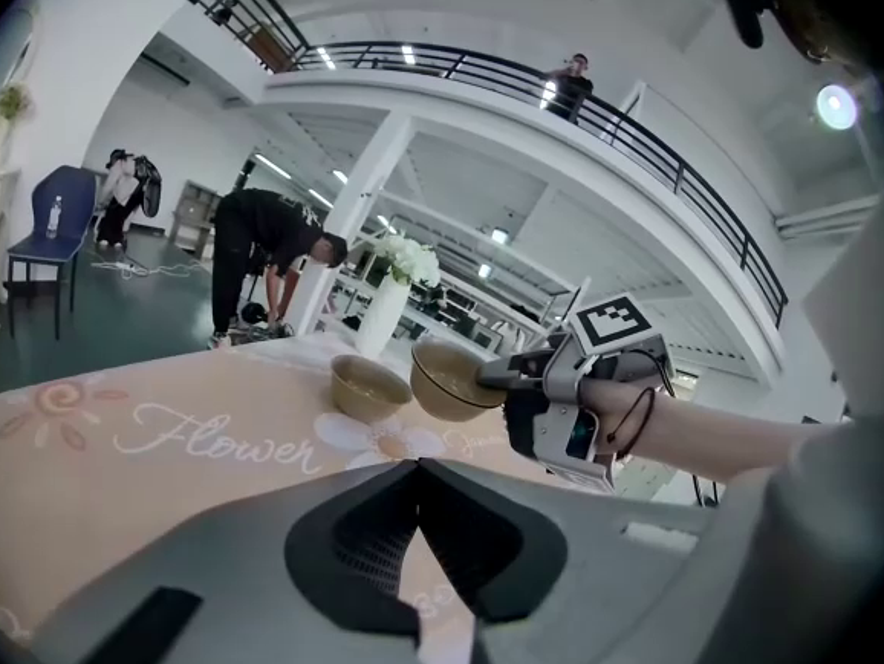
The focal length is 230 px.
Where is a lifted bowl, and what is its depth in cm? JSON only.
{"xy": [451, 381], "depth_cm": 28.6}
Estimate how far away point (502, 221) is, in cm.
330.4
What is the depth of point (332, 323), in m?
2.117
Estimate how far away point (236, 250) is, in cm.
110.4
